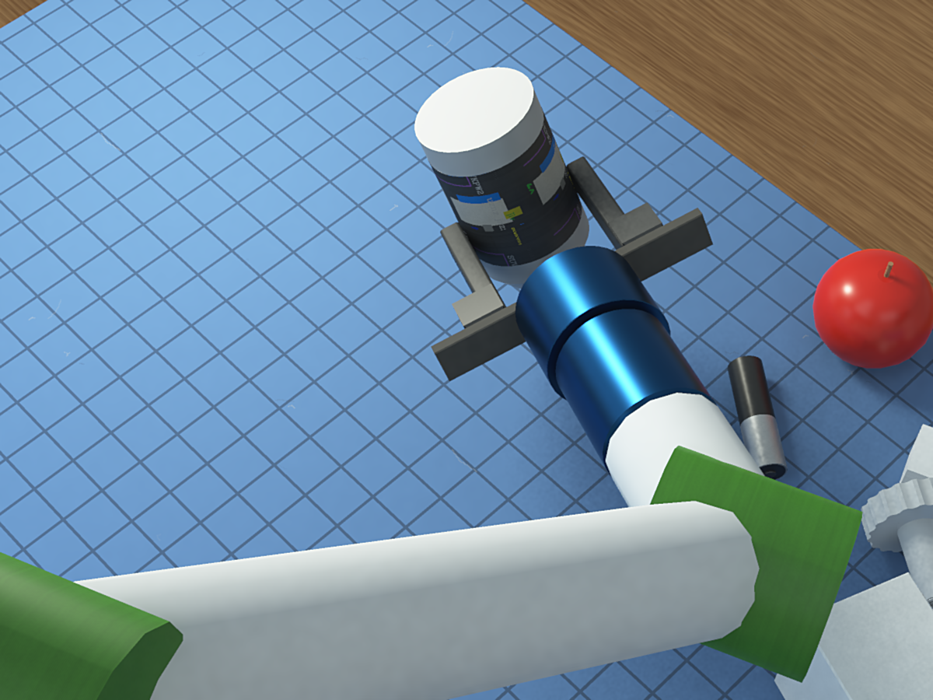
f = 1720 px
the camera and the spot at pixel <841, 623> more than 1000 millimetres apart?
no
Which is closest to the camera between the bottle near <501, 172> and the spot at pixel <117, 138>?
Measured from the camera, the closer of the bottle near <501, 172> and the spot at pixel <117, 138> is the bottle near <501, 172>.
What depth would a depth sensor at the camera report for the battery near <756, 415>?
From the viewpoint of this photo, the battery near <756, 415> is 863 millimetres away.
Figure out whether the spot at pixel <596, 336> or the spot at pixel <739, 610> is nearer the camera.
Of the spot at pixel <739, 610> and the spot at pixel <596, 336>, the one in front from the camera's view is the spot at pixel <739, 610>.
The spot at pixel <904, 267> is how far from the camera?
Measured from the camera, the spot at pixel <904, 267> is 870 millimetres away.
